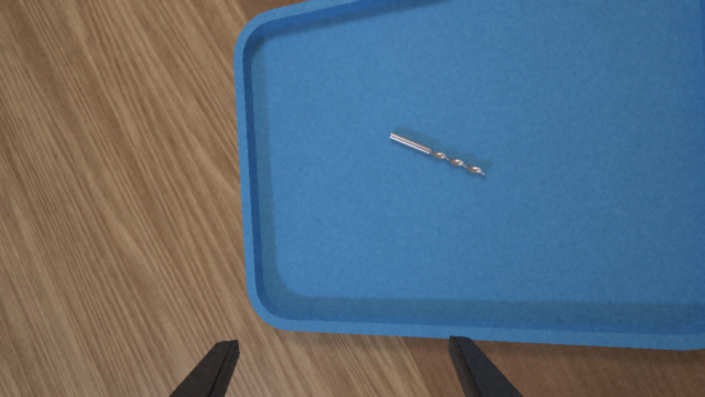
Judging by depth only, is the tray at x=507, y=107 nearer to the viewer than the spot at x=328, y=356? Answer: Yes
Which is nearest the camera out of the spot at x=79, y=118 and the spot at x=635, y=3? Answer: spot at x=635, y=3
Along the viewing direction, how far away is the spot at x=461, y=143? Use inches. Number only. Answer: 7.7
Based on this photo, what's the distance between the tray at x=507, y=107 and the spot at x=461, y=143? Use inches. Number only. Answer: 1.2
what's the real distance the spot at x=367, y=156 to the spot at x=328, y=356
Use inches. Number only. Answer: 5.3
